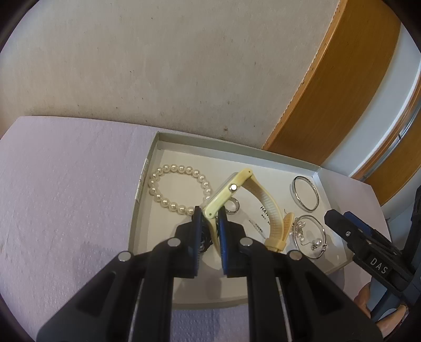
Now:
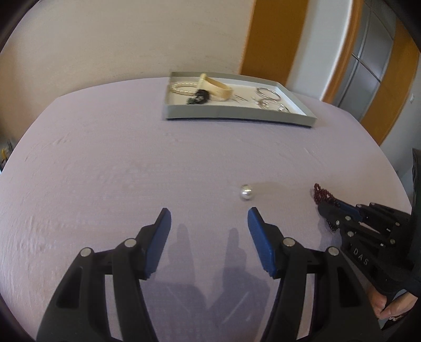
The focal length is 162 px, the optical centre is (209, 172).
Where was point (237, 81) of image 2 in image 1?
[268, 162]
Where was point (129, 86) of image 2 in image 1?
[89, 141]
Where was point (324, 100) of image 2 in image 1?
[353, 177]
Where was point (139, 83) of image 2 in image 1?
[105, 136]
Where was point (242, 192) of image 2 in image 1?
out of view
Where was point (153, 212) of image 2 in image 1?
out of view
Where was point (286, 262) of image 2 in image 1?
on the gripper
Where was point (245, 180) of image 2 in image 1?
out of view
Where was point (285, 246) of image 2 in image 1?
on the gripper
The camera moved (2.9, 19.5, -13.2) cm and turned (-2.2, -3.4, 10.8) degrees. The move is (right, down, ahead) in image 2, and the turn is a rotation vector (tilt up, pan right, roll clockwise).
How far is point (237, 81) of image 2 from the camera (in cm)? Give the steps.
Match in image 1: (268, 162)
Lens distortion: too large to triangulate
Depth ~ 37.1 cm
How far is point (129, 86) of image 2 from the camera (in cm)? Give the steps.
Match in image 1: (89, 141)
Lens distortion: too large to triangulate
Depth ~ 32.6 cm
